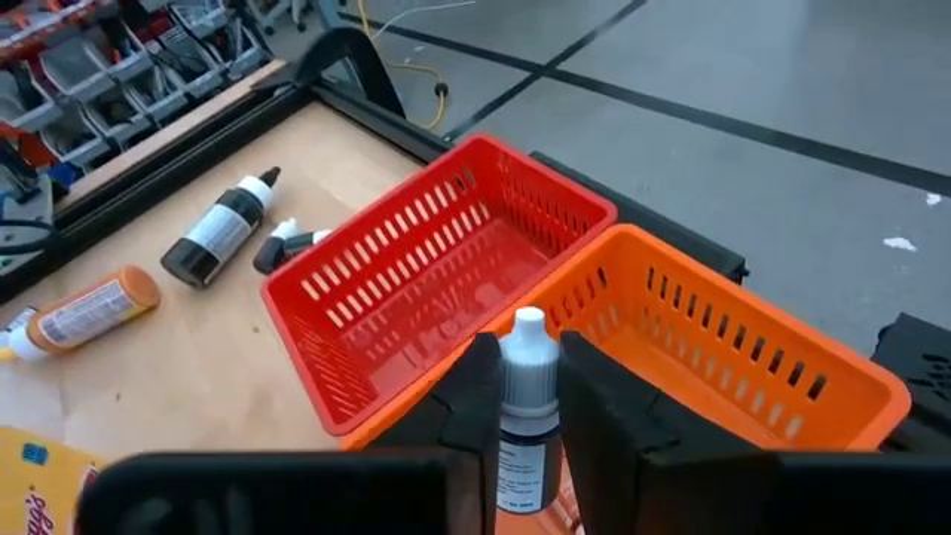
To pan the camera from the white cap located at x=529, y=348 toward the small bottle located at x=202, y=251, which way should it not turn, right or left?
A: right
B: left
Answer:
A
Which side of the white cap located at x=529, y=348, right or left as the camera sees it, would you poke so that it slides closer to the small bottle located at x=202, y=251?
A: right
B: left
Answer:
A
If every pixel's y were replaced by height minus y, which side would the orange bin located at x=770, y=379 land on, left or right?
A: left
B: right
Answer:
B
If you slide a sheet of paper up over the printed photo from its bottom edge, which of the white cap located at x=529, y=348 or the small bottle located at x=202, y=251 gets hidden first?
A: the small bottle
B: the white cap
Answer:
B
